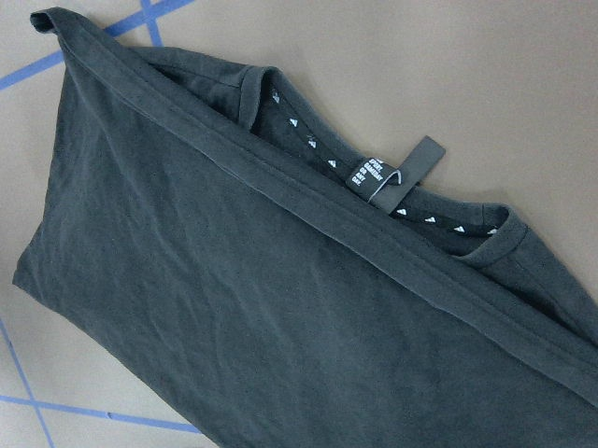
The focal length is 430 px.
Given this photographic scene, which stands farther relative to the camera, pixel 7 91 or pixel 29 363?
pixel 29 363

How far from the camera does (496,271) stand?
277mm

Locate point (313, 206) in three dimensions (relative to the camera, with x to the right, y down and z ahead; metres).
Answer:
(0.009, -0.011, 0.302)

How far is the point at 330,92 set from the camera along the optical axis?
292 millimetres

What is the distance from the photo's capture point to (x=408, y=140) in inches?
10.99

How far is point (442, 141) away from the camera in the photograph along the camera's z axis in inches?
10.67

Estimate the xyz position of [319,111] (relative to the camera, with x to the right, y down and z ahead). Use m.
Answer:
(0.013, -0.077, 0.299)

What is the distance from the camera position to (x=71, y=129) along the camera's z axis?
402mm

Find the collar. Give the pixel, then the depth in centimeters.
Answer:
(439, 229), 28.6 centimeters

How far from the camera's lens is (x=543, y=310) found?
27.3 centimetres

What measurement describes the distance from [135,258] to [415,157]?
280mm

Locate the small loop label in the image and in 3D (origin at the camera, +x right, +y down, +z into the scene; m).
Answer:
(392, 172), at (0.060, -0.033, 0.280)

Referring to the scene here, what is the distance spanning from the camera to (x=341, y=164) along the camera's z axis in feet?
0.986

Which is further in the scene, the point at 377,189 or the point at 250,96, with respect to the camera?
the point at 250,96

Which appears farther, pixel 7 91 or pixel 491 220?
pixel 7 91

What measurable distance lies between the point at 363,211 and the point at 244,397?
0.229 metres

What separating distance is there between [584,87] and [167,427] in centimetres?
49.3

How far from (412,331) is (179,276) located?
21.2cm

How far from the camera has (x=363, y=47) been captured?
10.80 inches
